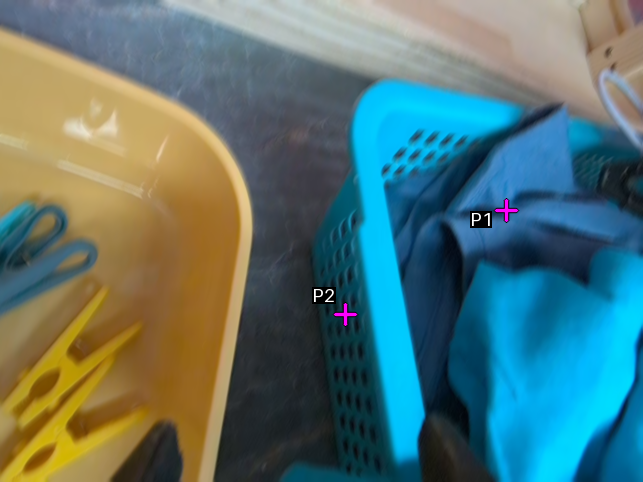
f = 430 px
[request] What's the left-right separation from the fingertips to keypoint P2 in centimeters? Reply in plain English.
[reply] Close to 2.2 cm right.
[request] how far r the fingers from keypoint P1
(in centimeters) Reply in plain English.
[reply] That's about 17.4 cm.
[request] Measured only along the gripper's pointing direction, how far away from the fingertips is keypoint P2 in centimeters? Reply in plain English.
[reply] Roughly 9.8 cm ahead of the tips.
